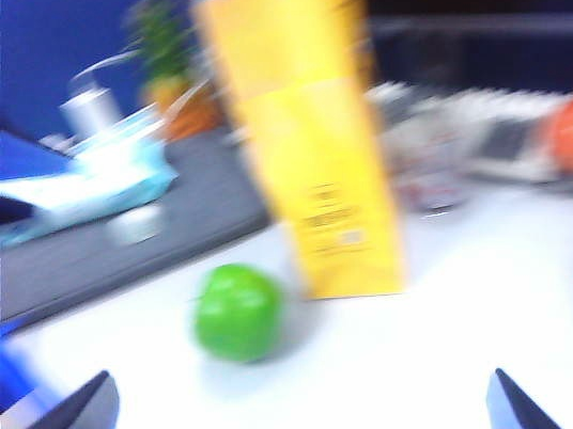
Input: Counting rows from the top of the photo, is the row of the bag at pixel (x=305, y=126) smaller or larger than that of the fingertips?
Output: Smaller.
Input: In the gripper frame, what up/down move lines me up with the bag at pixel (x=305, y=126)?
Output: Down 7 centimetres.
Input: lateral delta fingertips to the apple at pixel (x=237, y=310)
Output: Left 8 centimetres.
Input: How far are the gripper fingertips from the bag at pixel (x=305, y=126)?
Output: 28 centimetres.
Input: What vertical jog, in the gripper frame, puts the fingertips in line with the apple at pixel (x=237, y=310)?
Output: Down 20 centimetres.
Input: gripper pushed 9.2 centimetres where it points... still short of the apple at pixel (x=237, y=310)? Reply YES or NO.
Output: YES.
